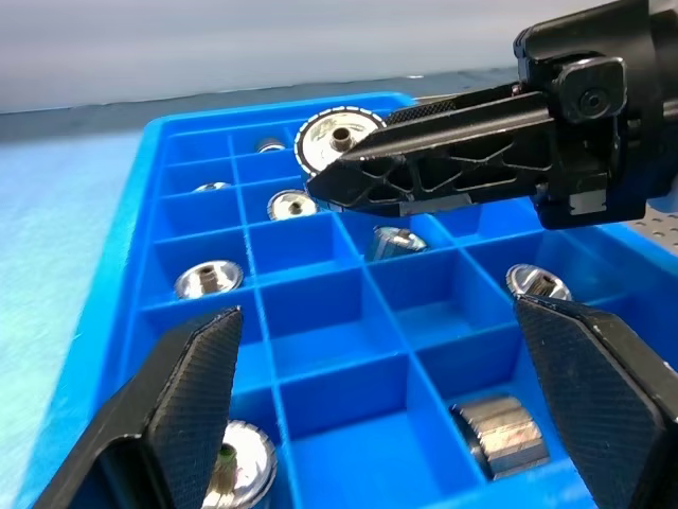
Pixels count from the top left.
**Please report the distance between the lens and point (487, 493). In centimetres, please. Round it. Answer in JSON.**
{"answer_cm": 10}

**Determine whether point (13, 419) is positioned at a distance of less than 40 cm from the camera. Answer in JSON.**
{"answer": true}

**i need the depth for point (218, 356)
In centimetres, please. Round it. Answer in JSON.**
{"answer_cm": 9}

**Find the real distance, not the image one, between point (487, 493) and point (31, 389). In centimetres, please. Round it. Answer in JSON.**
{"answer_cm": 21}

**At what distance from the camera does point (466, 277) appear? In centimetres, please. Round it. Answer in JSON.**
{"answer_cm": 21}

**Between point (13, 419) and point (466, 277), how far is it? In centimetres, please. Round it. Answer in JSON.**
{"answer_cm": 22}

